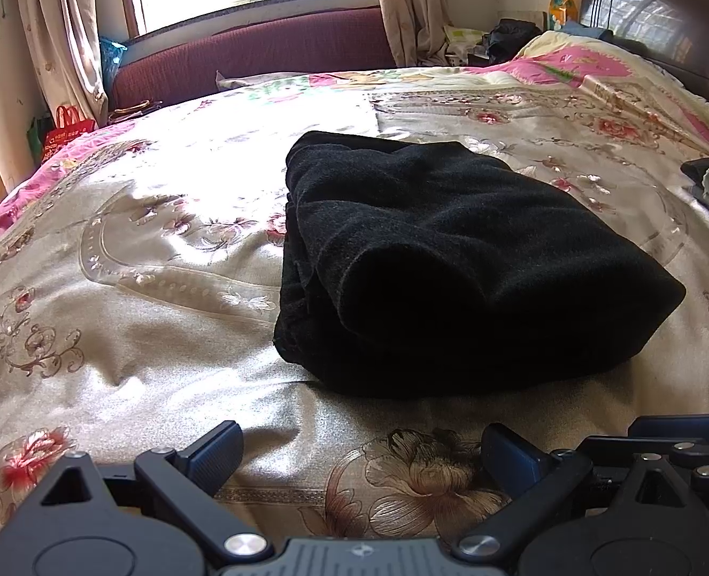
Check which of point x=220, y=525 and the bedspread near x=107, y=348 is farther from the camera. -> The bedspread near x=107, y=348
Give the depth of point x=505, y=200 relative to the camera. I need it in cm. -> 23.3 centimetres
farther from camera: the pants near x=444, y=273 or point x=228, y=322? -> Point x=228, y=322
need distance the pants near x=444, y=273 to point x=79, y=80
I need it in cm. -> 237.7 centimetres
